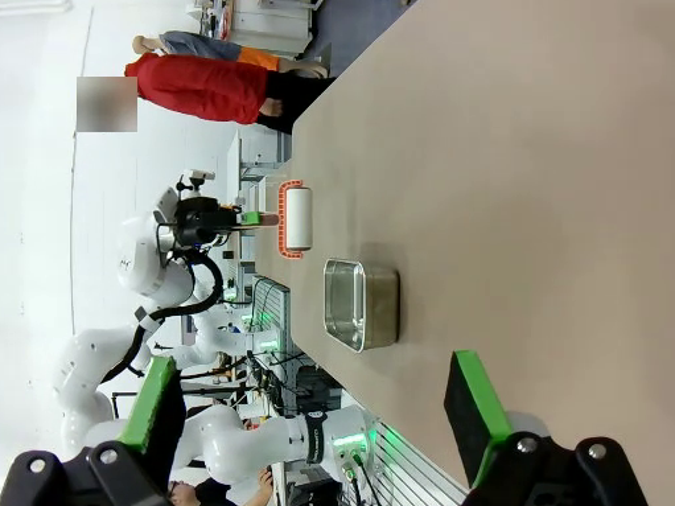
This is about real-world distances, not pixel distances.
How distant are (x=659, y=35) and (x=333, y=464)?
42.67 inches

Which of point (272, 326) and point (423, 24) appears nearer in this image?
point (423, 24)

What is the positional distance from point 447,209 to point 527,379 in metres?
0.218

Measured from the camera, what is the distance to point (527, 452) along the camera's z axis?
97 millimetres

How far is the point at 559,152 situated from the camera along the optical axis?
361 mm

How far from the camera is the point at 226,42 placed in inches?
133.39

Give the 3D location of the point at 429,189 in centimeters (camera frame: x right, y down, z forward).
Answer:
(11.3, -7.7, 57.4)

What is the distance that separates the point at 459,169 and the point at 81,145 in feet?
14.639

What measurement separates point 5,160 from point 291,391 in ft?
11.997

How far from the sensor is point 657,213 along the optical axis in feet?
0.890

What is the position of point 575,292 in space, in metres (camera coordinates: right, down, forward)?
(0.188, 0.032, 0.348)

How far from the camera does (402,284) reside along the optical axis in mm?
646

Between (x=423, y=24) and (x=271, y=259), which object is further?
(x=271, y=259)

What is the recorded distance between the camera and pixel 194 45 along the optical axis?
130.18 inches

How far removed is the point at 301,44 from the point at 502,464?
167.90 inches

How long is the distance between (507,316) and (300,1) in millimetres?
4020

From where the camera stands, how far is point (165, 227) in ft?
2.862

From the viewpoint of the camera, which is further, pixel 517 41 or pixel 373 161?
pixel 373 161

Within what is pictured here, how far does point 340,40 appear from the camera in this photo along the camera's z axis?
3417 mm

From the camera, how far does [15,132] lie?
375.8 centimetres

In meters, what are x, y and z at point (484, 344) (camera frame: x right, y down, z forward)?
(0.148, 0.093, 0.466)

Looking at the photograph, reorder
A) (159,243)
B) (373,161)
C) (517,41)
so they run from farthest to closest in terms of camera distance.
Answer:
(159,243) → (373,161) → (517,41)

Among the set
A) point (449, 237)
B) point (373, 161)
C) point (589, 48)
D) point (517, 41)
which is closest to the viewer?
point (589, 48)
